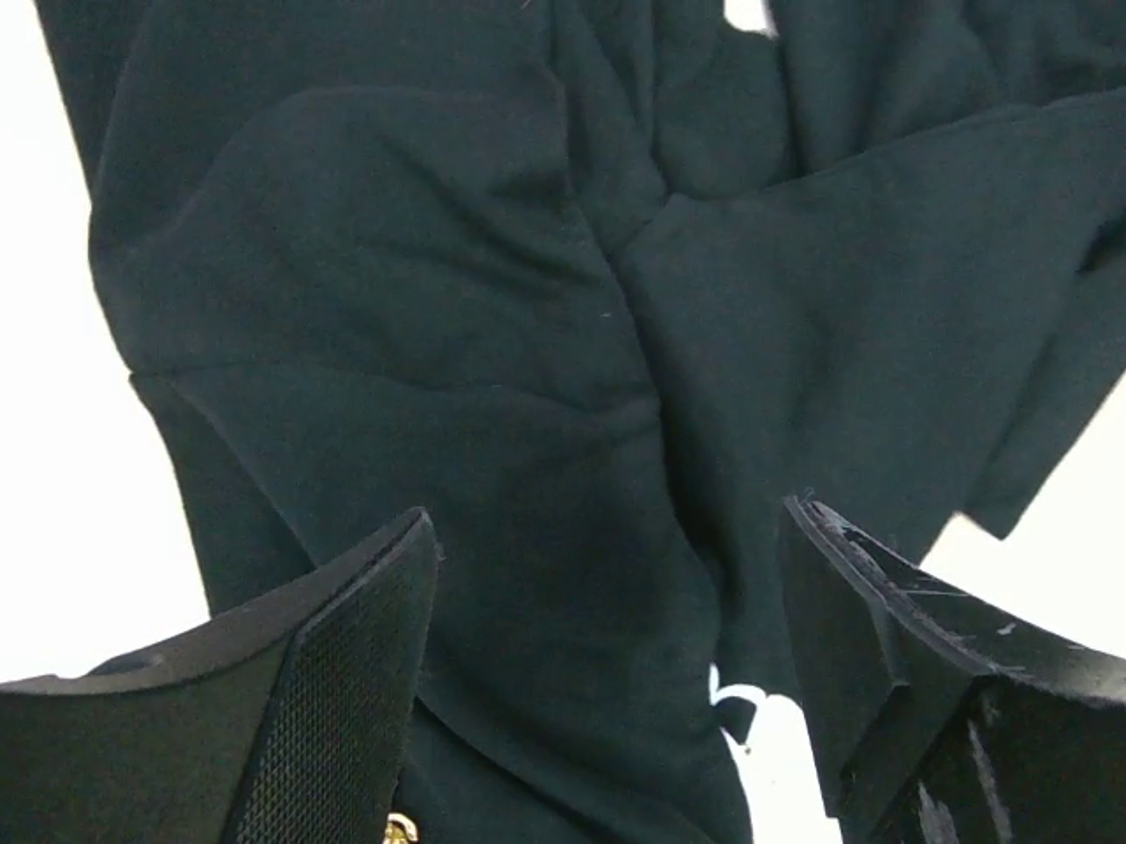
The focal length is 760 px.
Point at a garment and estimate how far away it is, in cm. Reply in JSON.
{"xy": [574, 271], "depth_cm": 22.8}
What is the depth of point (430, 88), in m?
0.22
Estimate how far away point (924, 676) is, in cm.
8.1
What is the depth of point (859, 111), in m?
0.25
